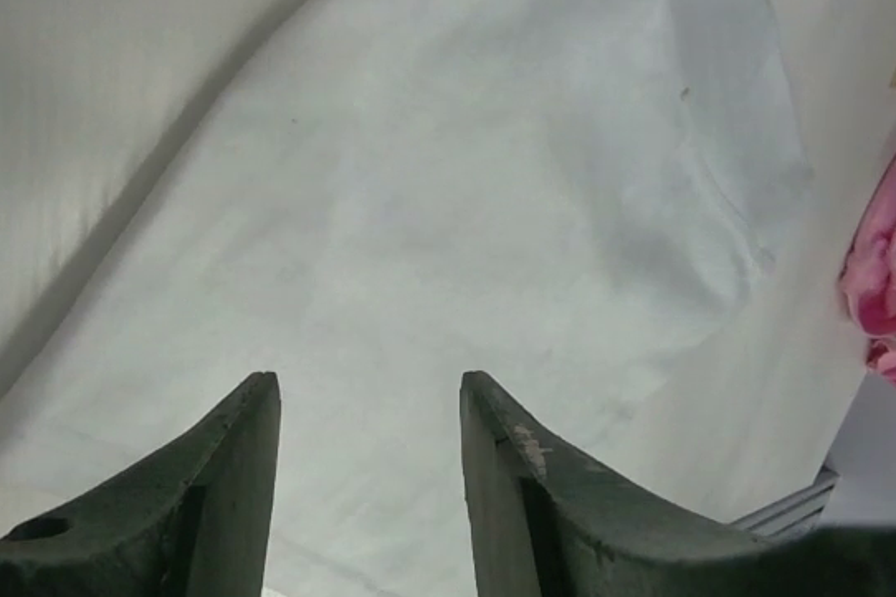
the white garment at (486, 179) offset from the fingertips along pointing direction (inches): 5.2
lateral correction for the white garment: right
